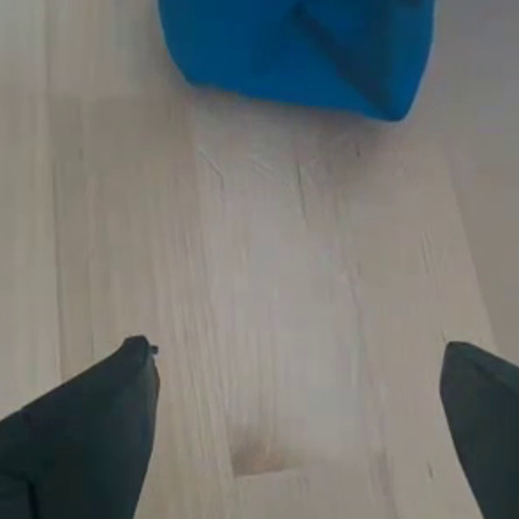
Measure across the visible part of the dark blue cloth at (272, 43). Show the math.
Real size ≈ 8.5 cm
Opposite edges: (166, 43), (431, 43)
Size in the image = 431 − 166 = 265 px
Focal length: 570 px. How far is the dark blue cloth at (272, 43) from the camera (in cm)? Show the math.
Distance = focal length × real size ÷ size in the image = 570 × 8.5 ÷ 265 = 18.3 cm
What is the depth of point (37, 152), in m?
0.18
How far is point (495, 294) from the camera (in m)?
0.20
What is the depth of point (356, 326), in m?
0.18
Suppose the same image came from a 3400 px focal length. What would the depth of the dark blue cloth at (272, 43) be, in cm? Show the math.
Distance = focal length × real size ÷ size in the image = 3400 × 8.5 ÷ 265 = 109.1 cm
